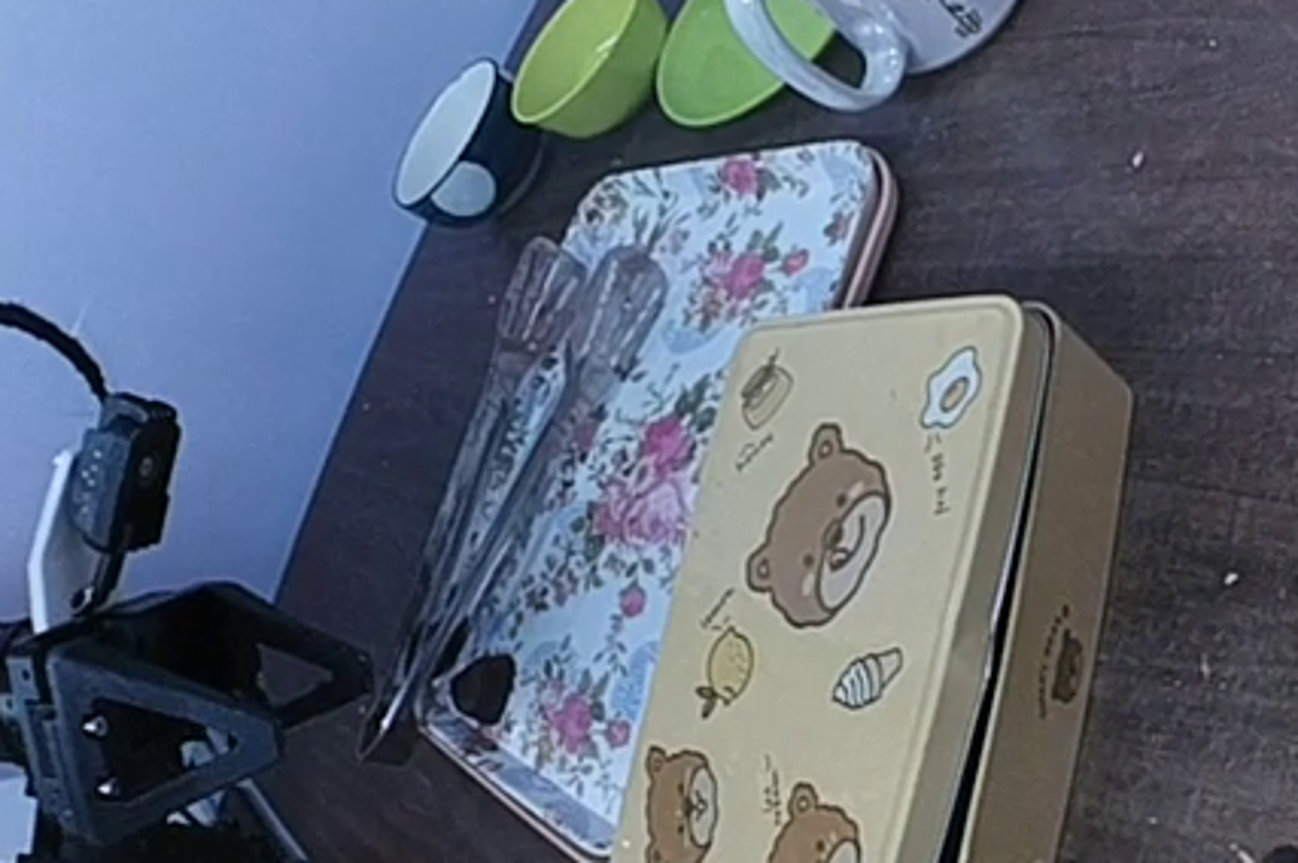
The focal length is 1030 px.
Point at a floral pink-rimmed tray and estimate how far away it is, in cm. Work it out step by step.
Location: (758, 235)
Edges: (480, 780), (766, 152)
Size in pixels = sqrt((766 - 480)^2 + (780 - 152)^2) = 690 px
Physical size: about 30.3 cm
Distance = focal length * physical size / size in pixels = 1030 * 30.3 / 690 = 45.2 cm
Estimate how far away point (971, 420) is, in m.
0.257
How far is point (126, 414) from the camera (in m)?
0.309
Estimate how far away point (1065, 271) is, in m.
0.339
